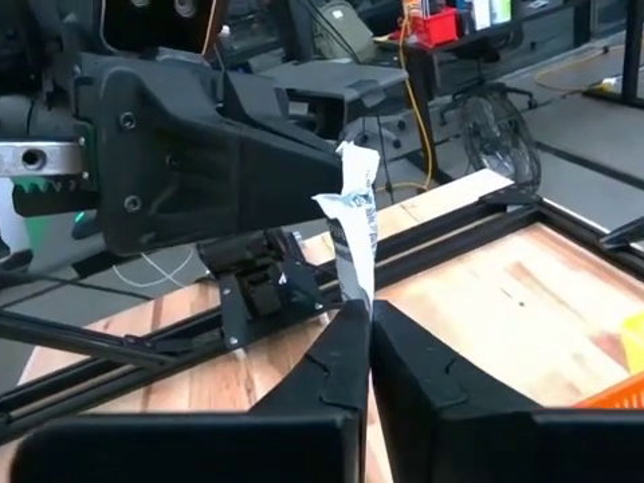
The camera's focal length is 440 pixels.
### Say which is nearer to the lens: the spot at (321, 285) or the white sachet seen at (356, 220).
The white sachet seen at (356, 220) sits closer.

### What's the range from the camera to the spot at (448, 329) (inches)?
It's about 18.0 inches away.

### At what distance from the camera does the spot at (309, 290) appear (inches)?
Somewhere near 20.9 inches.

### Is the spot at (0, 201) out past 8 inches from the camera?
Nope.

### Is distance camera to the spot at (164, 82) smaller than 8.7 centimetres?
Nope.

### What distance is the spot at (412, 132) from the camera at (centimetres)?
296.3 centimetres.

